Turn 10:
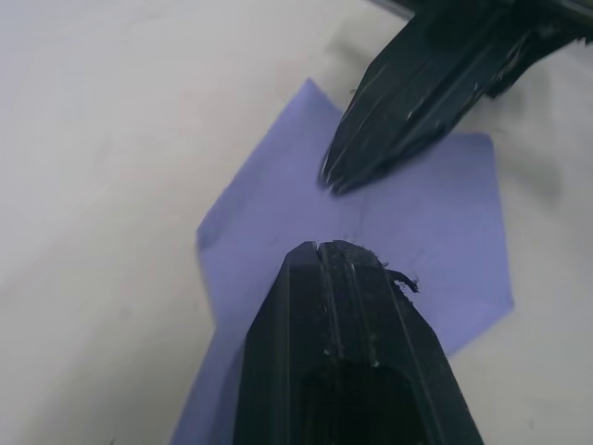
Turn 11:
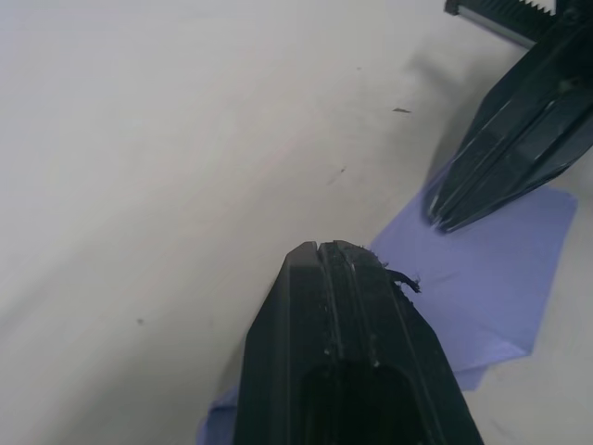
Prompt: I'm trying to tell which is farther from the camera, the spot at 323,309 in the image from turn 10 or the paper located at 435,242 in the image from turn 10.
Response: paper located at 435,242 in the image from turn 10

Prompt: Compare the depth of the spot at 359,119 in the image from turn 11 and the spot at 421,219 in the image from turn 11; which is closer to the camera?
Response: spot at 421,219 in the image from turn 11

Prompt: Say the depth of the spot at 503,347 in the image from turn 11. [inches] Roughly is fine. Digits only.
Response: 4

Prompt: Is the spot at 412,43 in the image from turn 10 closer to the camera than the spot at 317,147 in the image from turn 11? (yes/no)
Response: yes

